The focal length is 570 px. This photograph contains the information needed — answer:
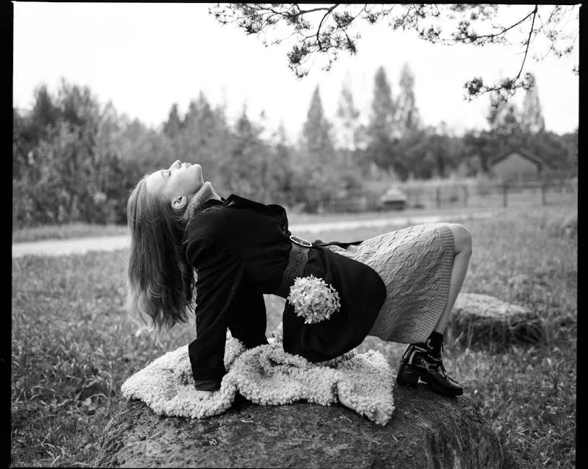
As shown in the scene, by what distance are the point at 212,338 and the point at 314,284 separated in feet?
1.47

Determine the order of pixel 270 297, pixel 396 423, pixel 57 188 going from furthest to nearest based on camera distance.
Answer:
1. pixel 57 188
2. pixel 270 297
3. pixel 396 423

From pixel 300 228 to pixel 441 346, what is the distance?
9726 millimetres

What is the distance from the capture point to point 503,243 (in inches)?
353

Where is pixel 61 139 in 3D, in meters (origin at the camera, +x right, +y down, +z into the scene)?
(-5.37, -2.19, 13.15)

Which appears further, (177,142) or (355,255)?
(177,142)

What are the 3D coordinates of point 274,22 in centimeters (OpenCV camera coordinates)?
(-9, -101, 273)

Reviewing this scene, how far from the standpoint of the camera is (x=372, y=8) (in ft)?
8.98

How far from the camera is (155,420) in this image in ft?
6.82

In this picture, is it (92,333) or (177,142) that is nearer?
(92,333)

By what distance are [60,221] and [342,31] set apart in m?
11.5

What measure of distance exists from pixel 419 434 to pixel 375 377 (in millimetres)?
339

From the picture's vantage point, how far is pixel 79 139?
13469mm

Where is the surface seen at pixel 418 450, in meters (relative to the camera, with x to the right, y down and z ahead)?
(0.44, 0.77, 2.02)

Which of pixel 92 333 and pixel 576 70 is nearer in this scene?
pixel 576 70

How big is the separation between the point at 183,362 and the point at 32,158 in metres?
12.3

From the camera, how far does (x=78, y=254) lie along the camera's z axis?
8.12 meters

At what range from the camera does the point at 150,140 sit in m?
14.9

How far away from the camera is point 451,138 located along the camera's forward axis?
24.2m

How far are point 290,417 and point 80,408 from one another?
78.1 inches

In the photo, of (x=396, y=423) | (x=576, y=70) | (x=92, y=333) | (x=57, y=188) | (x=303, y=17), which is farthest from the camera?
(x=57, y=188)

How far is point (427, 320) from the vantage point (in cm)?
232

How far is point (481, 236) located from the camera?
9703 mm
